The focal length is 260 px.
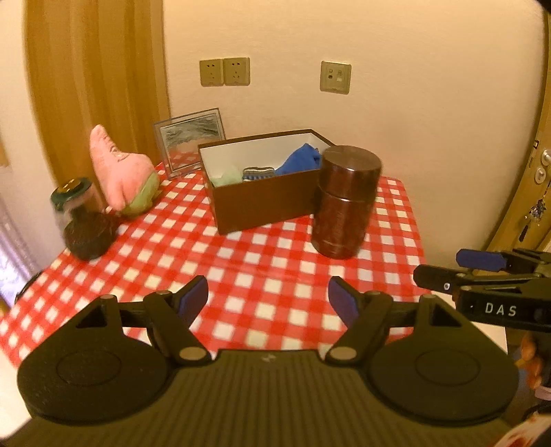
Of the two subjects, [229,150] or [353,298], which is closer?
[353,298]

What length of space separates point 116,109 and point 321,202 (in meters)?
0.600

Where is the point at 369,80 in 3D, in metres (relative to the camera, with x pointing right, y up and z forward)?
(0.282, 0.387, 0.610)

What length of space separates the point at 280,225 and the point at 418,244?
0.318 metres

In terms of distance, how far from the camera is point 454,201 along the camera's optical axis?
0.729 m

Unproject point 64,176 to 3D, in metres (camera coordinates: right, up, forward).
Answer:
(-0.484, 0.098, 0.460)

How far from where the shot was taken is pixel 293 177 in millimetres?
513

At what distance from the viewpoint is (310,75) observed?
2.134ft

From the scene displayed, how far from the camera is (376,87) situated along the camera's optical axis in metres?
0.616

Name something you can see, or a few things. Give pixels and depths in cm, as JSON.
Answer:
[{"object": "lidded jar", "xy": [74, 196], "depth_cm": 39.4}, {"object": "blue cloth", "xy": [301, 160], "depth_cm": 66.4}, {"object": "pink starfish plush", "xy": [121, 172], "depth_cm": 51.9}, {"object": "dark wooden canister", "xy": [346, 203], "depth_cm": 40.9}, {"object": "brown box", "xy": [265, 203], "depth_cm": 53.0}, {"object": "checked tablecloth", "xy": [262, 261], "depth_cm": 47.8}]

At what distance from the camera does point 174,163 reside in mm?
723

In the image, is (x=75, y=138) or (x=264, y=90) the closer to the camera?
(x=75, y=138)

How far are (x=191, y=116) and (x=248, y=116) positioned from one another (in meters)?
0.180

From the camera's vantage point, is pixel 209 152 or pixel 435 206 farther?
pixel 435 206

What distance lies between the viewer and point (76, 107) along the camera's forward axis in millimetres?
443

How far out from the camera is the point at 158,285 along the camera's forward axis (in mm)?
428

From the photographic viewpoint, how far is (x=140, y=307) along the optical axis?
0.086 meters

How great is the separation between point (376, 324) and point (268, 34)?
0.774 m
